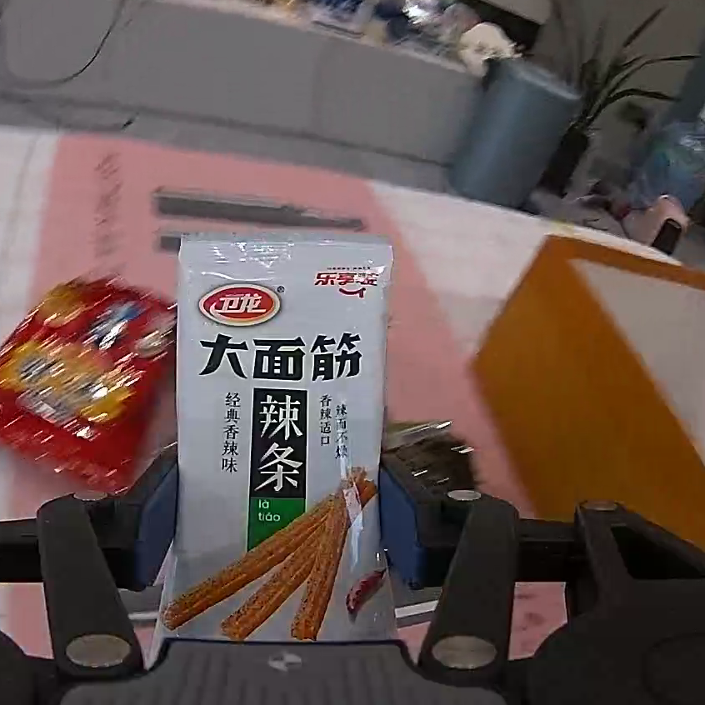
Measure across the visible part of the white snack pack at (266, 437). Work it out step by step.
Physical size ≈ 4.7 cm
Edges: (178, 437), (382, 437)
Size in the image = 382 − 178 = 204 px
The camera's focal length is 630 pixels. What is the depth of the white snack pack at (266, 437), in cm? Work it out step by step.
Distance = focal length × physical size / size in the image = 630 × 4.7 / 204 = 14.5 cm
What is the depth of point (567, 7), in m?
1.698
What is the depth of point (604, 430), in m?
0.291
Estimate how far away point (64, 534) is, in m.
0.083
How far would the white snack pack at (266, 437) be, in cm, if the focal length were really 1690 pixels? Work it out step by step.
Distance = focal length × physical size / size in the image = 1690 × 4.7 / 204 = 38.9 cm
